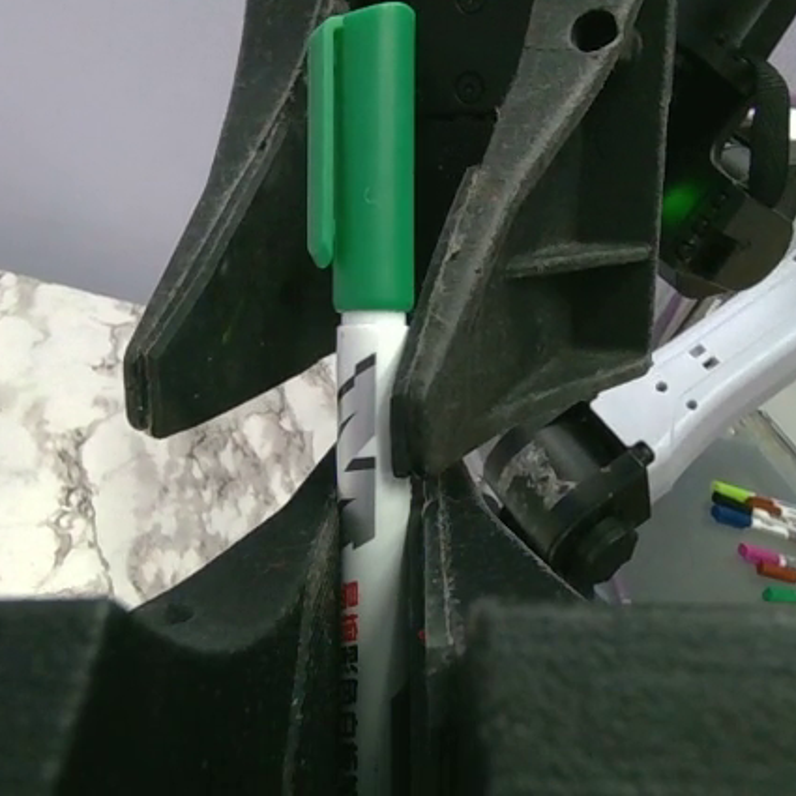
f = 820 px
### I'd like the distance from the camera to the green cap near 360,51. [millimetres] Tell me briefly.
The distance from the camera to the green cap near 360,51 is 105 mm.

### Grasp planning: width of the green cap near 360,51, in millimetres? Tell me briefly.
Side to side, the width of the green cap near 360,51 is about 14 mm.

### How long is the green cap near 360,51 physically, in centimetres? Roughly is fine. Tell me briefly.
The physical length of the green cap near 360,51 comes to roughly 4 cm.

